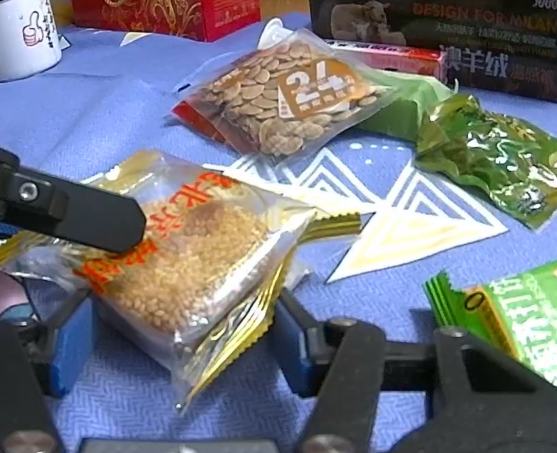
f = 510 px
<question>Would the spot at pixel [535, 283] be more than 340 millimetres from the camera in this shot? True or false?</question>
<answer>false</answer>
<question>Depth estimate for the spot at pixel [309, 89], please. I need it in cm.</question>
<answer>26 centimetres</answer>
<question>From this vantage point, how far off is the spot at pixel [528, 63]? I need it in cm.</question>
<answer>29 centimetres</answer>
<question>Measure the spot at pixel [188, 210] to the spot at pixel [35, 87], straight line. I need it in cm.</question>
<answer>33 centimetres</answer>
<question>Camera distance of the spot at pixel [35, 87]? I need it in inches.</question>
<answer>16 inches</answer>
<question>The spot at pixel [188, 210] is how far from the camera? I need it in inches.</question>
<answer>6 inches</answer>
